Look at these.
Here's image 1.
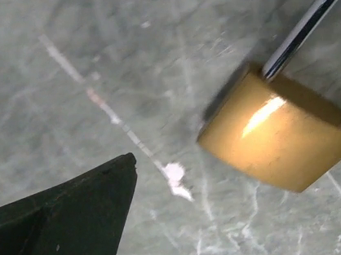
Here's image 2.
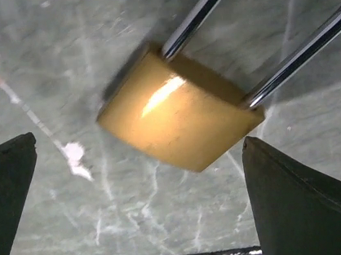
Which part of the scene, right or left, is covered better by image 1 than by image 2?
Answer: Left
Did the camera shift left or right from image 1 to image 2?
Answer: Right
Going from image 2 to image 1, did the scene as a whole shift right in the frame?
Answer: Yes
